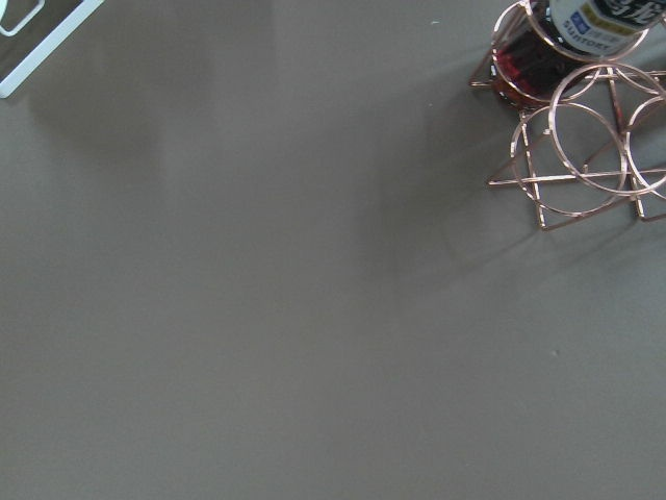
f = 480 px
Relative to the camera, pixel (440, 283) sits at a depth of 40 cm.
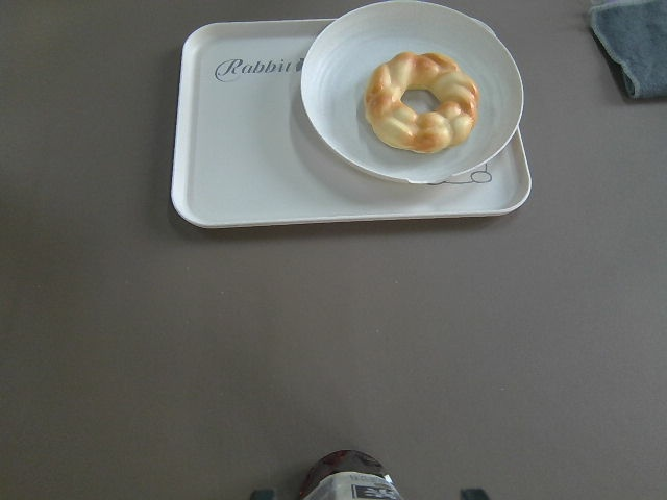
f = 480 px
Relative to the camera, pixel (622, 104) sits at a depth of 47 cm.
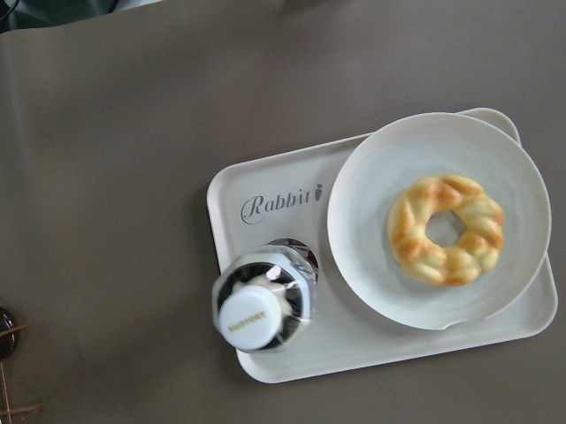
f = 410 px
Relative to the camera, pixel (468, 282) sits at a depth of 36 cm.
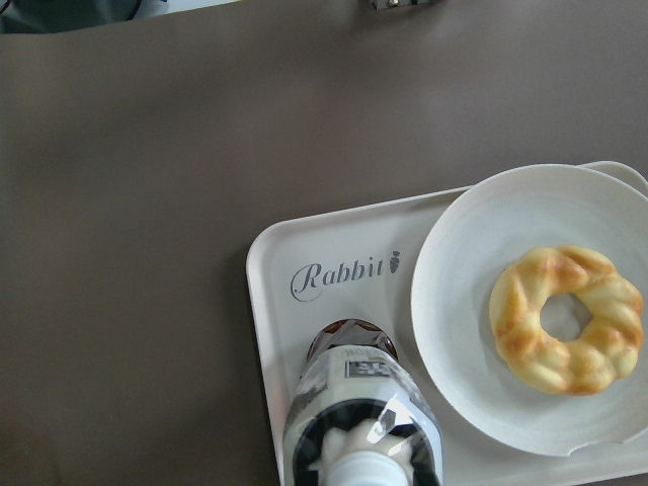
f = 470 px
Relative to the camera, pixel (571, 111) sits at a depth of 37 cm.
